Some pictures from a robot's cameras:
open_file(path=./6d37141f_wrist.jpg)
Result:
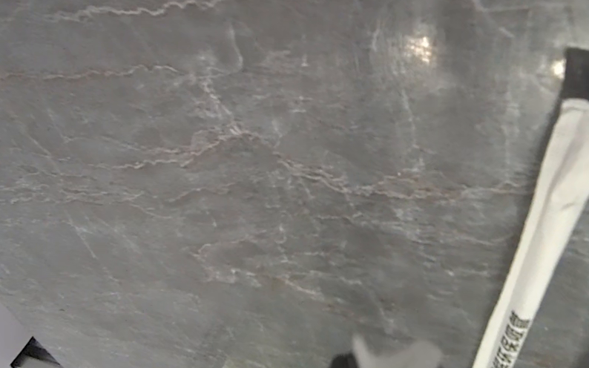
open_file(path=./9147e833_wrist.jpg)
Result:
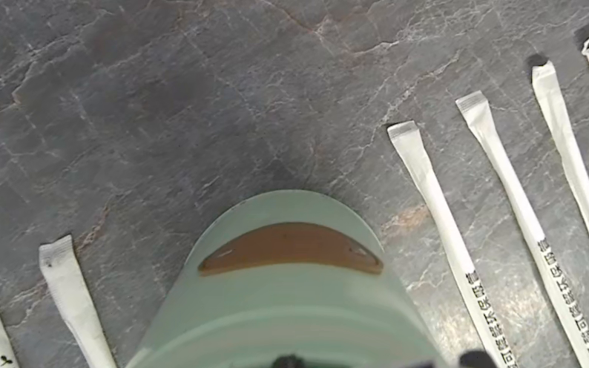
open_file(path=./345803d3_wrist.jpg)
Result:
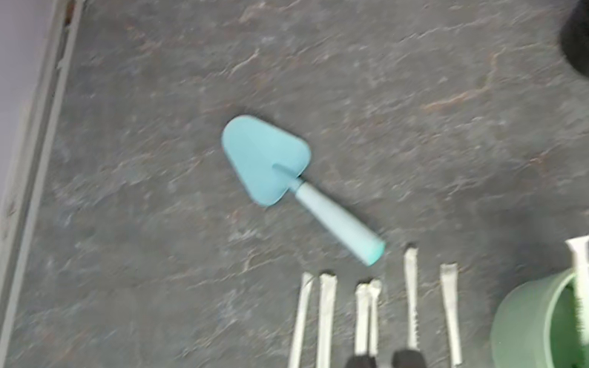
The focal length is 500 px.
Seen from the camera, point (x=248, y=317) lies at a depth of 512 millimetres.
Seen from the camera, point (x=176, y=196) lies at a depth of 554 millimetres.
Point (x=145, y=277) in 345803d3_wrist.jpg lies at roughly 537 millimetres from the camera.
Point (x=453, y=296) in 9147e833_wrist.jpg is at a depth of 267 millimetres.
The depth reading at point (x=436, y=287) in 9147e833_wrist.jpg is 266 millimetres.
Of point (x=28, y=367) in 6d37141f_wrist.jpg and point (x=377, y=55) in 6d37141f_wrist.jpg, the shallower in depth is point (x=377, y=55) in 6d37141f_wrist.jpg.
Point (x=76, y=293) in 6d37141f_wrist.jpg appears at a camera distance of 299 millimetres.
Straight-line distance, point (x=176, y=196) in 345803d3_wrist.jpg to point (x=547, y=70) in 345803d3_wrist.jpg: 424 millimetres.
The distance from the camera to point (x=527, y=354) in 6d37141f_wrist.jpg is 174 millimetres.
